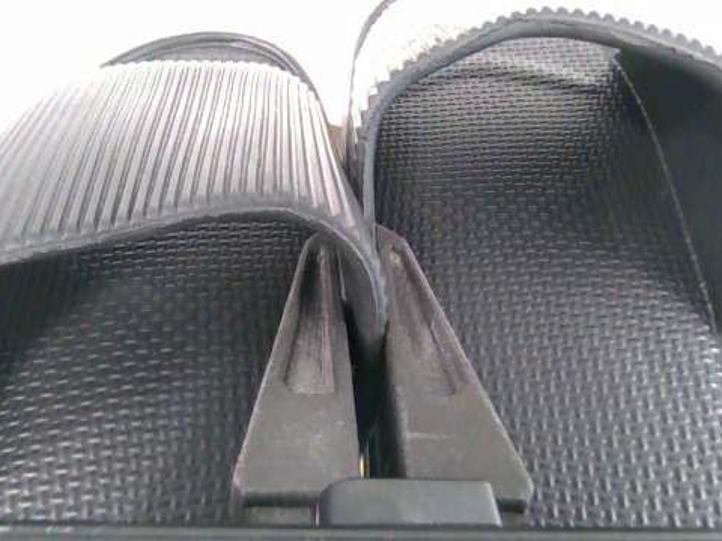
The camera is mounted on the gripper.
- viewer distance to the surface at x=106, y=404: 0.15 metres.
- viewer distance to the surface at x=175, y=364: 0.15 metres.
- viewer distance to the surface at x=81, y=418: 0.14 metres.
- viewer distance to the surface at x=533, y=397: 0.15 metres.
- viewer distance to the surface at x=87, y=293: 0.16 metres.
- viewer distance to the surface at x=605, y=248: 0.18 metres.
